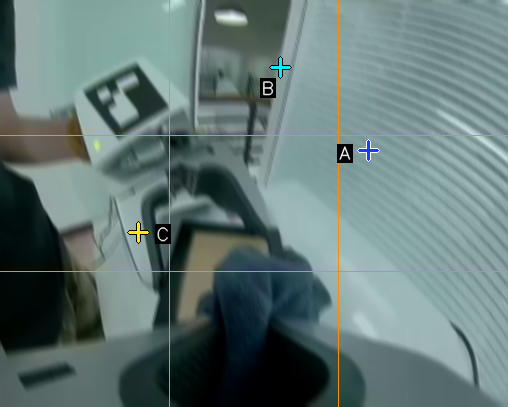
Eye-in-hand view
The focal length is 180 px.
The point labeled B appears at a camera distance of 51 cm.
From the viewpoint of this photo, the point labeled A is 40 cm away.
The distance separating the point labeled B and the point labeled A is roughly 36 cm.
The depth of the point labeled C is 13 cm.
